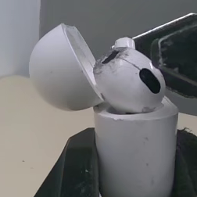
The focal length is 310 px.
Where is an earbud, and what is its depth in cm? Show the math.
Location: (128, 80)
Endpoints: (105, 54), (152, 110)
Size in pixels = √((152 − 105)² + (110 − 54)²) = 73 px
True size ≈ 1.7 cm
Distance = focal length × true size ÷ size in pixels = 310 × 1.7 ÷ 73 = 7.2 cm
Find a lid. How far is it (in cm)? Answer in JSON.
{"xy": [56, 68], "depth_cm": 6.8}
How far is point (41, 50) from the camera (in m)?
0.07
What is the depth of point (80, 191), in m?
0.06
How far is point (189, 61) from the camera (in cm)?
6.1
